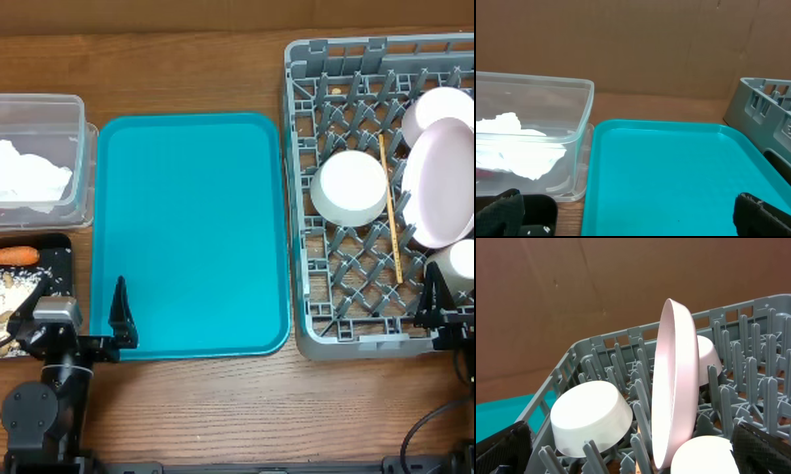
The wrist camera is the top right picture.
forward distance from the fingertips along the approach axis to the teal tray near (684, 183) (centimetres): 18.7
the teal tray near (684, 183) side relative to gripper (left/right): right
